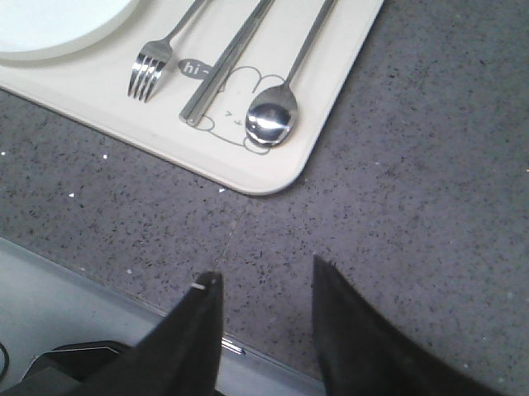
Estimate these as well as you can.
Seen from the camera, does reaching the fork near column 154, row 54 from its right put the hand between the spoon near column 273, row 115 and the fork near column 154, row 54?
Yes
To make the fork near column 154, row 54's bounding box enclose the spoon near column 273, row 115 as well, do you extend it on the right or left side?
Right
Relative to the white plate near column 39, row 29, is steering to the right a move away from or toward it?
Away from
Does a band rising from the image's bottom edge touch the spoon near column 273, row 115 before it touches the fork near column 154, row 54?
Yes
Suppose a fan blew on the white plate near column 39, row 29 from the side that faces away from the centre of the picture. Which way would it get pushed, right or left?
Right
